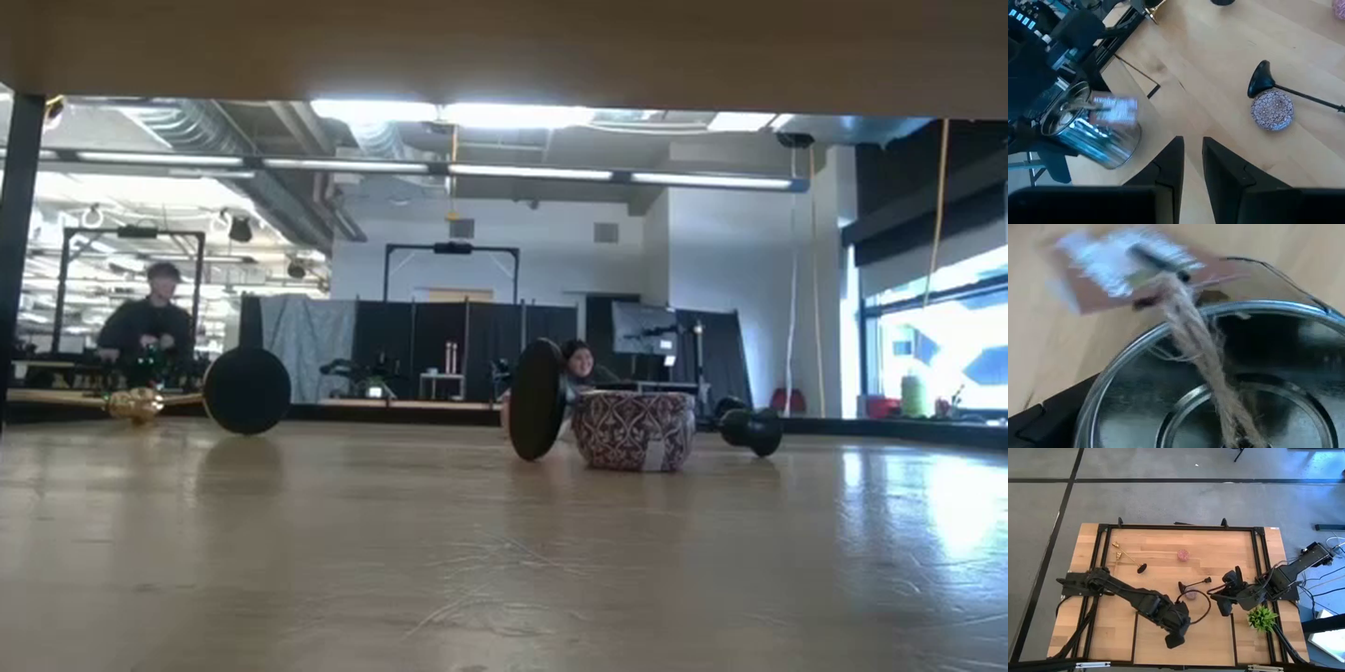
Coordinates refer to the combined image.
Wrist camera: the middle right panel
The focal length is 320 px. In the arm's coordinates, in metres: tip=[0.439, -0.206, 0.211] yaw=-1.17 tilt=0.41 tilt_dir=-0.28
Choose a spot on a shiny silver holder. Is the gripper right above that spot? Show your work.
Shiny silver holder: at (1253, 405)
Going straight down, the gripper lands at: (1236, 380)
Error right in the picture ≈ -0.006 m, ignoring height (the point only appears right of the landing spot because of the viewpoint)
Error up in the picture ≈ 0.000 m
Picture right, in the arm's axes = (cos(yaw), sin(yaw)) = (cos(-1.17), sin(-1.17)) = (0.390, -0.921)
Picture up, in the arm's axes = (-sin(yaw), cos(yaw)) = (0.921, 0.390)
Move = error right · picture right + error up · picture up = -0.006 · (0.390, -0.921) + 0.000 · (0.921, 0.390) = (-0.002, 0.006) m
New position = tip + move = (0.439, -0.206) + (-0.002, 0.006) = (0.437, -0.200) m
Distance to move = √((-0.002)² + 0.006²) = 0.006 m
Lined up (within 0.02 m)? 0.006 < 0.02, so yes
